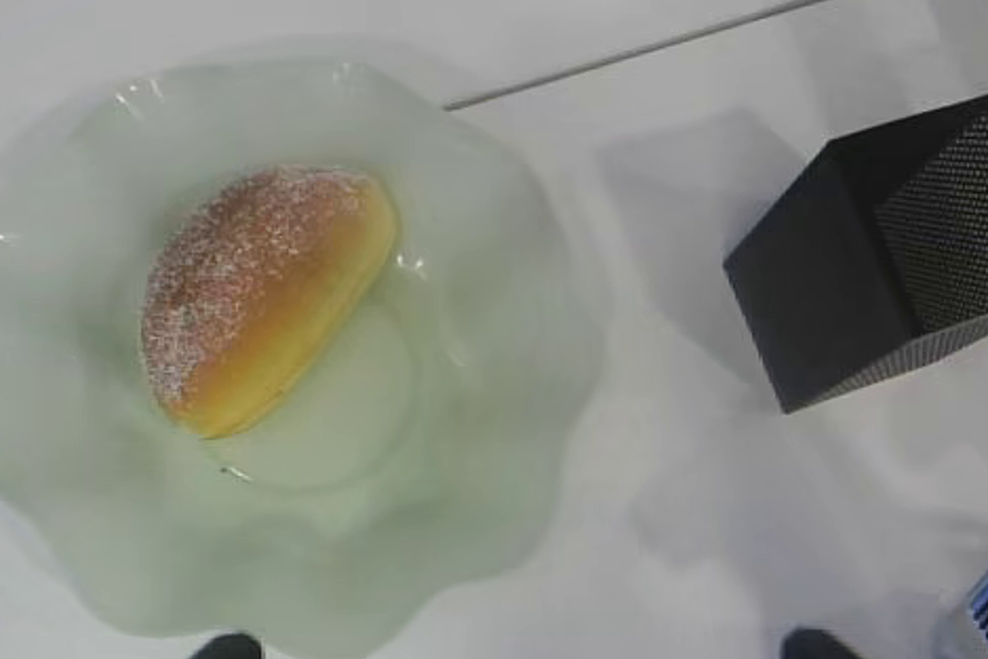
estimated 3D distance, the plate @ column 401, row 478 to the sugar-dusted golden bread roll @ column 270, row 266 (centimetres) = 10.0
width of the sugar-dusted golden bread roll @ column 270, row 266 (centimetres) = 6.4
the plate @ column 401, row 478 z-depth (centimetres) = 40.8
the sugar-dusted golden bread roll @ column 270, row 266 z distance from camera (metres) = 0.354
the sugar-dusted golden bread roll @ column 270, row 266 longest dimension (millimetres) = 107
